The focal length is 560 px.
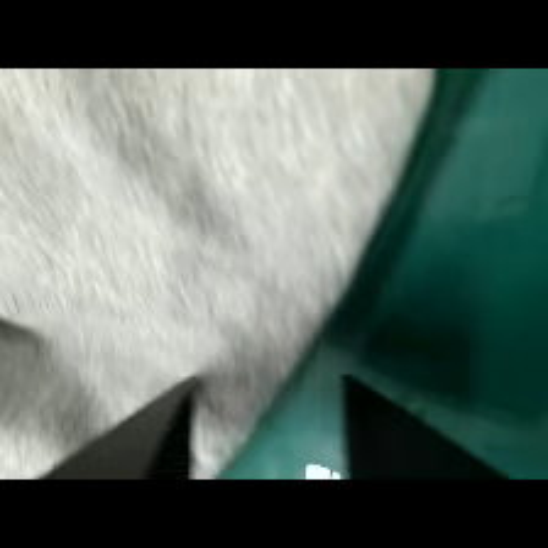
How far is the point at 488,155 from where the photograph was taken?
12.0 cm

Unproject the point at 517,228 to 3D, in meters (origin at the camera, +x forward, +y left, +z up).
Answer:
(0.123, -0.061, 0.017)

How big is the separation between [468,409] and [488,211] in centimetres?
5.3

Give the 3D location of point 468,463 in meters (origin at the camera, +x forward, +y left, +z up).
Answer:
(0.108, -0.044, -0.031)

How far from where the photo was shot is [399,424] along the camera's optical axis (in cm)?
12.7

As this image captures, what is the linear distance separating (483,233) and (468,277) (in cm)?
1.1

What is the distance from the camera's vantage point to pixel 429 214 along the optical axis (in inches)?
5.10

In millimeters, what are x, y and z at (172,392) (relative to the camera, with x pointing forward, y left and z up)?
(153, 18, -24)

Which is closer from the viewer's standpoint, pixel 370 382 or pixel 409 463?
pixel 409 463

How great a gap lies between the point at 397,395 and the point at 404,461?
4.3cm

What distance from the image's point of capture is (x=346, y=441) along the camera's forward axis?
158 millimetres

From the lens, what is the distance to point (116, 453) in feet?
0.381

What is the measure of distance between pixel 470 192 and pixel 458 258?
16 millimetres

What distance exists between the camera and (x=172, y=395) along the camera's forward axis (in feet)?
0.497

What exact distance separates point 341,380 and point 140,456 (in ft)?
0.219

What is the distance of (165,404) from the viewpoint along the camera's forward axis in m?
0.144

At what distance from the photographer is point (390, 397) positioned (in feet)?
0.508

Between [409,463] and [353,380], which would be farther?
[353,380]

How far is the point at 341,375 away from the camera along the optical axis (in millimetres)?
159
